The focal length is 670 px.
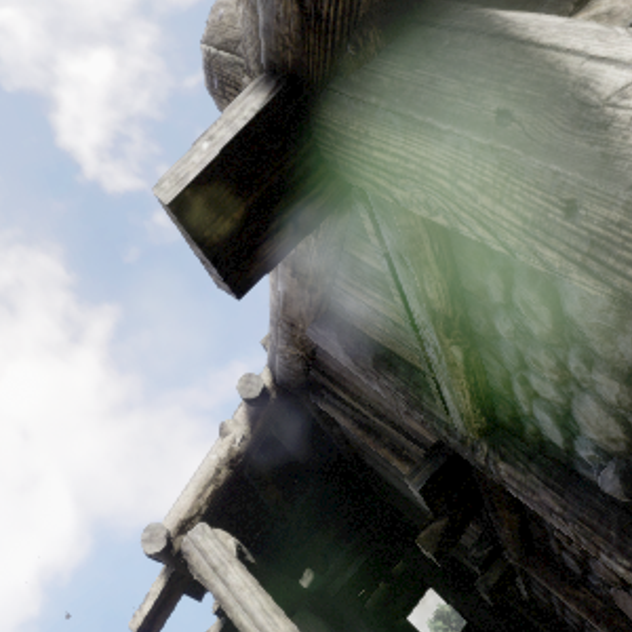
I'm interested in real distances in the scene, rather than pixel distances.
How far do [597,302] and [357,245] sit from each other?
1.33m

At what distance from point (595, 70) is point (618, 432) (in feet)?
5.04

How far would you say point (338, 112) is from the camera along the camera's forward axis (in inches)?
73.7

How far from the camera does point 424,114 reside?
1.65 metres

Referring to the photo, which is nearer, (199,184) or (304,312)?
(199,184)

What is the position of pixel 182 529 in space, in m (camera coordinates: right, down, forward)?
(-1.41, 2.22, 6.91)

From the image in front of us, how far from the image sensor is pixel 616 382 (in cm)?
227

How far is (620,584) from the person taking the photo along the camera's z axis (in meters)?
4.49

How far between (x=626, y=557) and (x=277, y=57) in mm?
2717

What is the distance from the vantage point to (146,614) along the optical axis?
7.17 meters

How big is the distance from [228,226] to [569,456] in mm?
2074

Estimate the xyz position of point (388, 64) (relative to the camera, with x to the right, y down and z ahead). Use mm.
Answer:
(176, -636, 1727)

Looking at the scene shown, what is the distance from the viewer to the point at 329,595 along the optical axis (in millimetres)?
10545

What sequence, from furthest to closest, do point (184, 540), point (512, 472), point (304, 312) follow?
point (184, 540), point (304, 312), point (512, 472)

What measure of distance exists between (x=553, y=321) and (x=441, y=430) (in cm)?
180

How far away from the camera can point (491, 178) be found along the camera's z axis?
1.58 meters

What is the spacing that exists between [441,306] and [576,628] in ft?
18.7

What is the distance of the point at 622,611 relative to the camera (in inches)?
198

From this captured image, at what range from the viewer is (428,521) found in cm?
457

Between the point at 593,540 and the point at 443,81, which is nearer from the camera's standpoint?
the point at 443,81

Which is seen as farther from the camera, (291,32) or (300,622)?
(300,622)

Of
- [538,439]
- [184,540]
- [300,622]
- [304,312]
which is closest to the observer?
[538,439]

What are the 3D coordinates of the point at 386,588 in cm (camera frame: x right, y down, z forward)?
(122, 493, 1250)
